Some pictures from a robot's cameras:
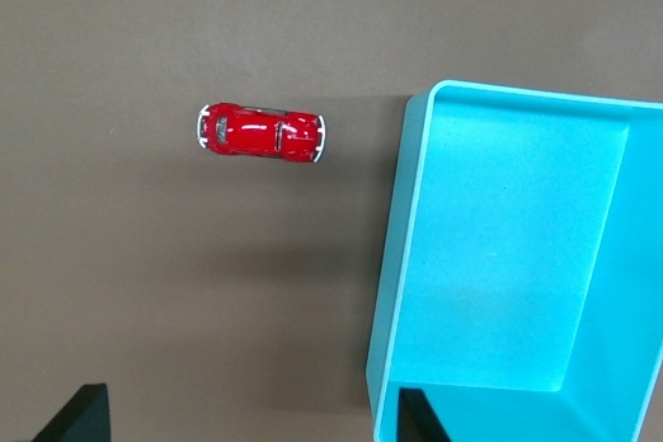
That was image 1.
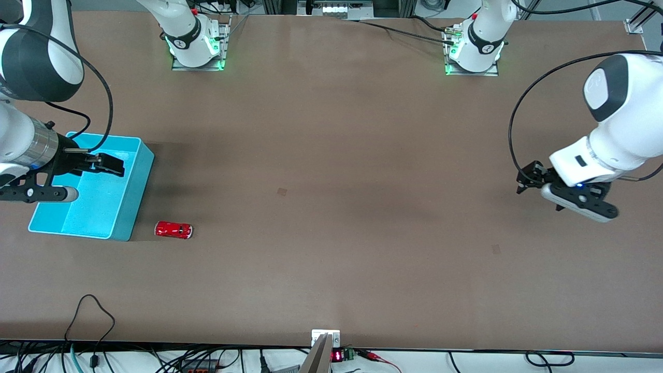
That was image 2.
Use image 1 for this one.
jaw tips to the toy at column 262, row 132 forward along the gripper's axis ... 28 centimetres
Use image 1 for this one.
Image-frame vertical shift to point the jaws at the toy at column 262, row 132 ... Up
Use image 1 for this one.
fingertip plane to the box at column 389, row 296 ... 27 centimetres
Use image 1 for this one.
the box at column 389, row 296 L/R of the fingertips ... Right
